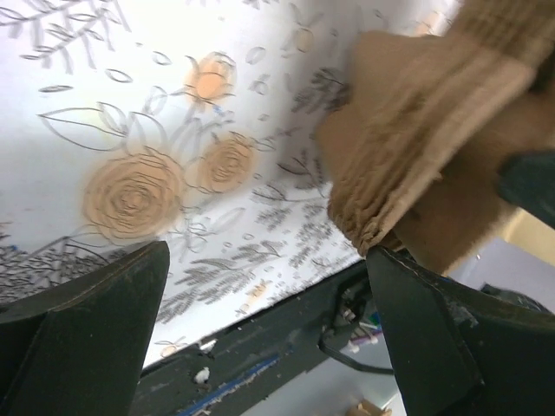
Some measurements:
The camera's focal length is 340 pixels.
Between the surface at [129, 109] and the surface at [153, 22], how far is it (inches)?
About 1.1 in apart.

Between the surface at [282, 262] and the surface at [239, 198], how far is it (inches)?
About 2.7 in apart.

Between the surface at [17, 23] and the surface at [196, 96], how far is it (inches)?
About 2.2 in apart.

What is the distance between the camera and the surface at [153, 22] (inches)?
Close to 4.3 in.

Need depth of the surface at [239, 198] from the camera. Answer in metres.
Approximately 0.170 m.

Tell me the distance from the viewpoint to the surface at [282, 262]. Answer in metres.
0.221 m.

